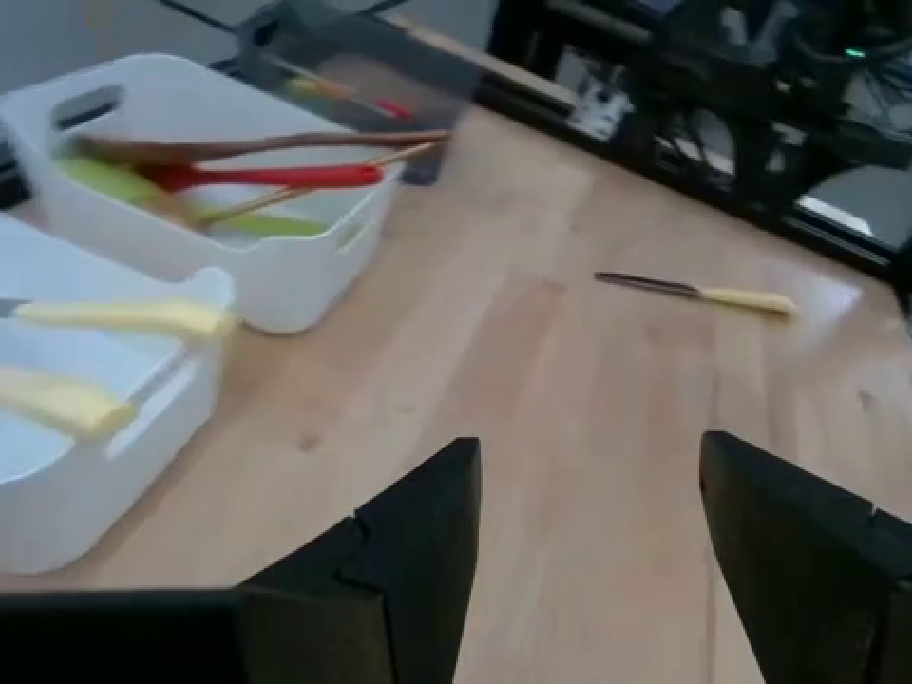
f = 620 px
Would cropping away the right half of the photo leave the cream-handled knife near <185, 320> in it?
Yes
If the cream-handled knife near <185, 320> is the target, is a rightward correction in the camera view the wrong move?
Yes
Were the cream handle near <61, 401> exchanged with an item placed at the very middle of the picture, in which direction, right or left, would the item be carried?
Left
